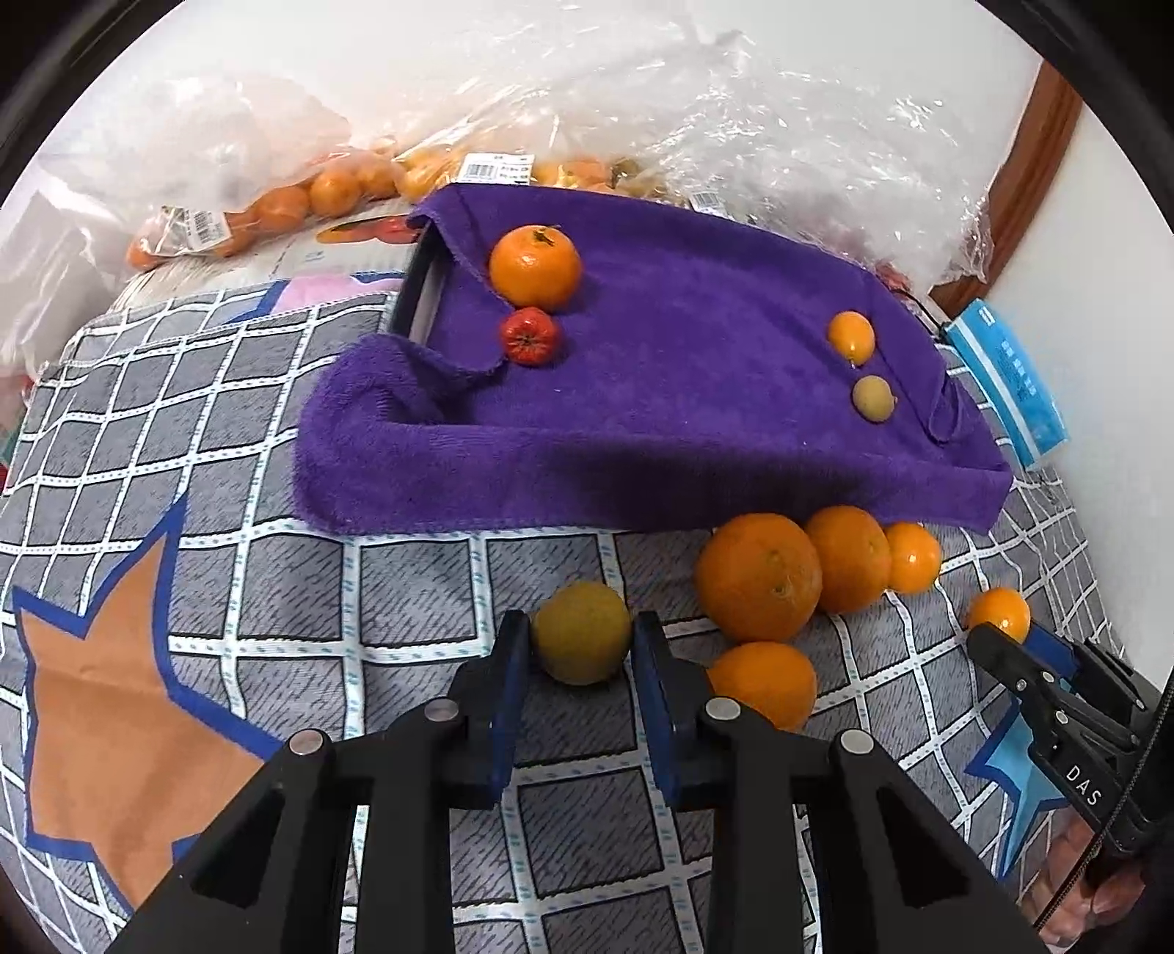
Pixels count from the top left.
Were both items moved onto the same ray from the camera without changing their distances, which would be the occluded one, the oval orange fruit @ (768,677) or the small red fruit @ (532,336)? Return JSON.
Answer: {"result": "the small red fruit"}
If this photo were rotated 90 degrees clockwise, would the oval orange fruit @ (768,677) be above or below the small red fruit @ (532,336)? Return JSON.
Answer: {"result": "below"}
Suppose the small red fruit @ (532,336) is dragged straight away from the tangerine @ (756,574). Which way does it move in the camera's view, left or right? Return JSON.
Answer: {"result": "left"}
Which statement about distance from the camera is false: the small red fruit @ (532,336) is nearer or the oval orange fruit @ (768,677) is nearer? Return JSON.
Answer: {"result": "the small red fruit is nearer"}
